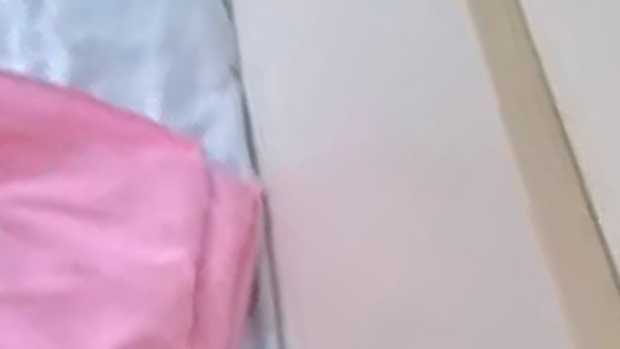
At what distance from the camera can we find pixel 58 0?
134.4 cm

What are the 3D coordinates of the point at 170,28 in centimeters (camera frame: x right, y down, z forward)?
(-14.0, -14.7, 128.2)

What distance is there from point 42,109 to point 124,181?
10.3 centimetres

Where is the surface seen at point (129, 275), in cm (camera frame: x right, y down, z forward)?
(-14.5, 8.1, 101.3)

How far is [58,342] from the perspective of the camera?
3.227 feet

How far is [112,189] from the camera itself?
3.481ft

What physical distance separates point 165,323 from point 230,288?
6.7 centimetres

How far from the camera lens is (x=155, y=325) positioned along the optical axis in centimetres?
99.4

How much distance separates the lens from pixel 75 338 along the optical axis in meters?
0.985

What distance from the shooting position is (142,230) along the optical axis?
3.414ft

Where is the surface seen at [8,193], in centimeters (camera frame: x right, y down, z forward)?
(-25.4, 1.5, 105.5)

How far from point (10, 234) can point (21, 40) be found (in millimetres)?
353

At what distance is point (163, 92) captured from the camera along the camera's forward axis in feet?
4.048

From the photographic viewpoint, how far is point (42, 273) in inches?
39.86

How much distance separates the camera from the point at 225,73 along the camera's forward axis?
4.132ft
